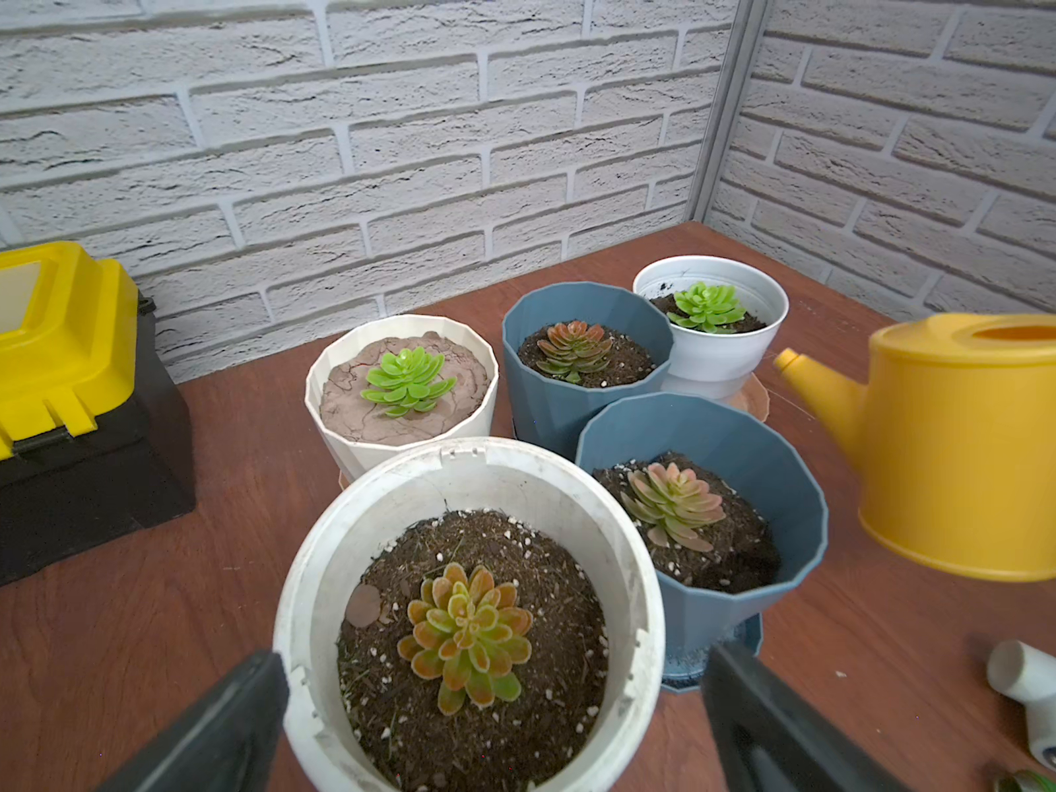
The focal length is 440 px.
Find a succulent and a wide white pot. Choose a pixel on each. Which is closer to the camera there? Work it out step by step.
Succulent: pixel (466, 645), depth: about 20.4 cm
Wide white pot: pixel (356, 457), depth: about 28.4 cm
Comparison: 20.4 < 28.4
Closer to the camera: succulent
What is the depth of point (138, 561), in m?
0.360
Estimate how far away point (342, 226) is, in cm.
53.4
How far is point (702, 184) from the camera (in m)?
0.769
